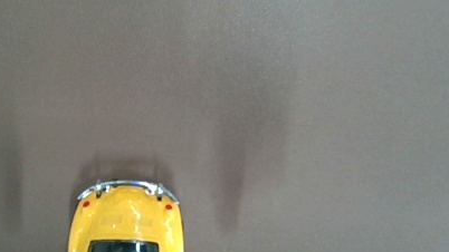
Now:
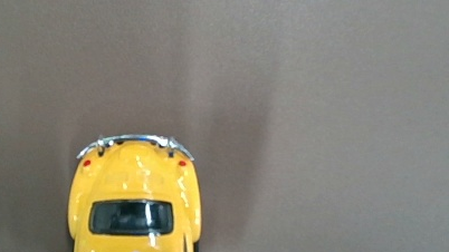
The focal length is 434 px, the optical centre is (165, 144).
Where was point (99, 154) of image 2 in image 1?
[97, 196]
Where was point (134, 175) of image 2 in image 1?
[127, 218]
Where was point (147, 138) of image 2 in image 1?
[139, 184]
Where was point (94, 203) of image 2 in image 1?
[91, 241]
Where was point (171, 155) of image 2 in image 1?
[159, 199]
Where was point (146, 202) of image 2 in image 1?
[137, 242]
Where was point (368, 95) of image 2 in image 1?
[337, 153]
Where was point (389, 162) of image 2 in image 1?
[354, 212]
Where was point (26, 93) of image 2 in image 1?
[37, 140]
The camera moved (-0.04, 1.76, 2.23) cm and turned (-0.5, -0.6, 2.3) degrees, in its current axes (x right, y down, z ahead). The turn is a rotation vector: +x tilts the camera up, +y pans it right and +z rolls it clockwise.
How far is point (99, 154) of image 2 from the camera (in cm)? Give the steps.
Same point in image 1: (97, 196)
Lens distortion: small
Corrected for the turn = (97, 196) rotated by (0.5, 0.6, -2.3) degrees = (104, 195)
Shift in y = 195 - 154 = 41 px
Pixels from centre = 195 - 144 = 51 px
Depth = (focal length * move down - pixels from centre * move ahead) / shift = (434 * 1.76 - 51 * 2.23) / 41 = (763.84 - 113.73) / 41 = 650.11 / 41 = 15.9 cm
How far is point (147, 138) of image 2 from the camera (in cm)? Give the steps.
Same point in image 1: (139, 184)
Lens distortion: small
Corrected for the turn = (139, 184) rotated by (0.5, 0.6, -2.3) degrees = (145, 181)
Shift in y = 181 - 138 = 43 px
Pixels from centre = 181 - 144 = 37 px
Depth = (focal length * move down - pixels from centre * move ahead) / shift = (434 * 1.76 - 37 * 2.23) / 43 = (763.84 - 82.51) / 43 = 681.33 / 43 = 15.8 cm
